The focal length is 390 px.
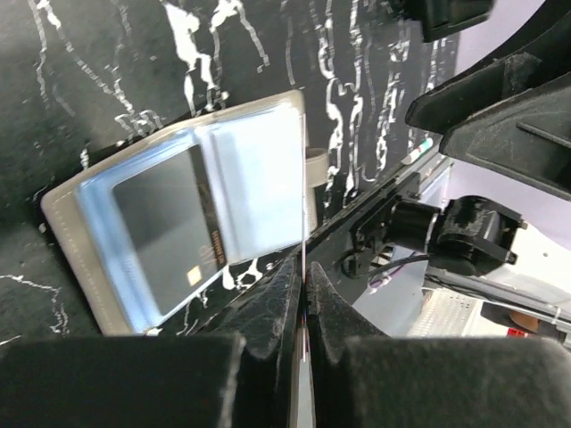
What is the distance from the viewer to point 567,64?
0.176m

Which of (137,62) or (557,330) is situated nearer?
(137,62)

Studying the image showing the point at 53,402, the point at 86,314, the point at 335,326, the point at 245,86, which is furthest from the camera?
the point at 245,86

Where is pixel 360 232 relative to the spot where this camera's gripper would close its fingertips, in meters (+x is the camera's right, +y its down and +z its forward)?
(0.081, 0.002, 0.290)

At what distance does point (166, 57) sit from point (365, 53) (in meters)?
0.221

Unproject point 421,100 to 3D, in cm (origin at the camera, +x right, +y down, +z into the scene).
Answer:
(7.4, -6.2, 20.6)

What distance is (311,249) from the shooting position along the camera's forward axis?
369 millimetres

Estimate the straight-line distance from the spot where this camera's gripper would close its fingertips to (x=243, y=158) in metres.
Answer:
0.101

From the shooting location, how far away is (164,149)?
192 mm

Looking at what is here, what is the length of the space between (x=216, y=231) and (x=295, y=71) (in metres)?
0.133

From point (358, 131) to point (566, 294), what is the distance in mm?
286

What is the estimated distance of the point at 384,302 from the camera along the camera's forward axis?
60.0cm

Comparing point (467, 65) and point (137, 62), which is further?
point (467, 65)

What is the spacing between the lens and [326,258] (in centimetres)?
39.9

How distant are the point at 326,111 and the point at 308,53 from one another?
0.180 feet

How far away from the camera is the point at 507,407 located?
0.094 ft

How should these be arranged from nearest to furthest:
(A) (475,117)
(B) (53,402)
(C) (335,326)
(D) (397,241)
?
(B) (53,402) < (C) (335,326) < (A) (475,117) < (D) (397,241)

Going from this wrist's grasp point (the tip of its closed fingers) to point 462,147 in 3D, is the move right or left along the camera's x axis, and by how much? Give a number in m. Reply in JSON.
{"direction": "right", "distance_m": 0.078}

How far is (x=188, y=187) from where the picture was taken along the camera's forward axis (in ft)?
0.688

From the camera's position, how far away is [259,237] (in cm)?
26.1

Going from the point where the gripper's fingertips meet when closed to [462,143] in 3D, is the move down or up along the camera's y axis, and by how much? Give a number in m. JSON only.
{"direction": "up", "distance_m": 0.053}

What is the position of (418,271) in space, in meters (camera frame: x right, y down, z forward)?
(0.260, 0.112, 0.735)

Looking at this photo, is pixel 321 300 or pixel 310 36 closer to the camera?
pixel 321 300

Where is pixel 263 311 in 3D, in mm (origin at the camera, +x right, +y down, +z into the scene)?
(-5, 23, 91)

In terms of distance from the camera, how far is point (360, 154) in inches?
15.79

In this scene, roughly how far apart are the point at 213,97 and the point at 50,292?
0.431ft

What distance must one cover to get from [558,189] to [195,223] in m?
0.193
